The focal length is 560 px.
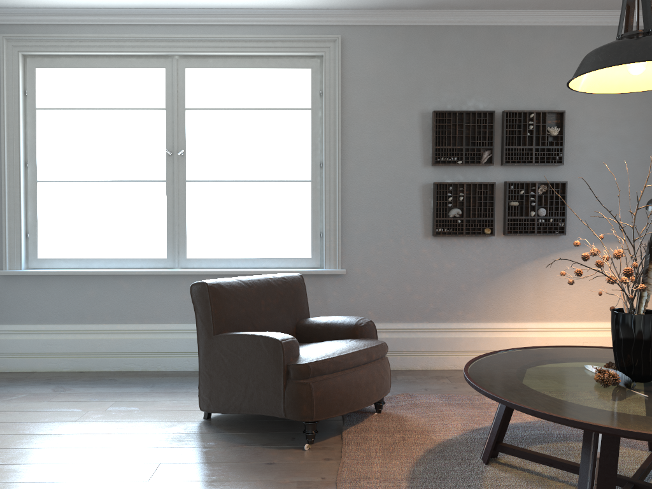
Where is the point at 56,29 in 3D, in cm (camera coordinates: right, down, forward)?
(-206, -161, 430)

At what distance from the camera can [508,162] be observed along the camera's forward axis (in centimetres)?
435

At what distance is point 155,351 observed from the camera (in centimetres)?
432

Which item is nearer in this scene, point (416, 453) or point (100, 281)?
point (416, 453)

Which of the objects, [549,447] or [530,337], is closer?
[549,447]

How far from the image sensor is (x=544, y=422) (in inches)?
120

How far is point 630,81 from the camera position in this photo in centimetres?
240

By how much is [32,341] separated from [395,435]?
2.95 meters

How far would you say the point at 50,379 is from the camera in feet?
13.4

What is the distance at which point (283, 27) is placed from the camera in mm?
4327

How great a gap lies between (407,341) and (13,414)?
2.68m

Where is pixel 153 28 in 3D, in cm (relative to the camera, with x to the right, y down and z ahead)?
(-132, -162, 431)

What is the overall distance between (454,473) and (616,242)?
2752 millimetres

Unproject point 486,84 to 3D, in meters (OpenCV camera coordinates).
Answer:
(1.24, -1.21, 4.36)

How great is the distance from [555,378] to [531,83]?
2.84m

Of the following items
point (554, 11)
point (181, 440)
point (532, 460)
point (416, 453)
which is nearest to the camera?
point (532, 460)

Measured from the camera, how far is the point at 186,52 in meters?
4.30

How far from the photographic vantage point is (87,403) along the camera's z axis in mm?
3520

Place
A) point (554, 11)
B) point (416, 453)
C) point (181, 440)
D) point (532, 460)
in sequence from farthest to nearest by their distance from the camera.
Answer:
point (554, 11), point (181, 440), point (416, 453), point (532, 460)

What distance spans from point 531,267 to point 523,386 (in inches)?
96.1

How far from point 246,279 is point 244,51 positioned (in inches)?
76.2

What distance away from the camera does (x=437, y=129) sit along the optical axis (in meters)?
4.29

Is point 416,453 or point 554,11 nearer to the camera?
point 416,453
